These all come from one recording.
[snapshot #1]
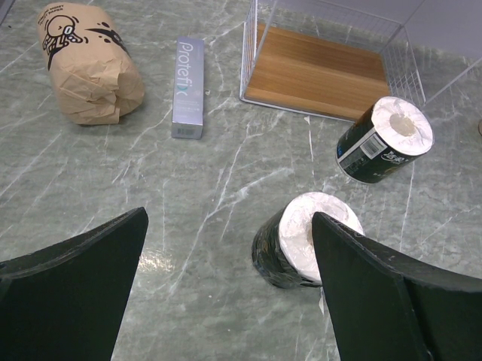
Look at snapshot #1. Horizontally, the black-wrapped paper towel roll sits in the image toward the right.
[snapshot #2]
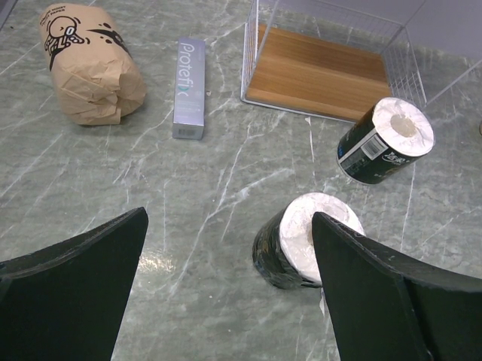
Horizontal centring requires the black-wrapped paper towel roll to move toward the left.
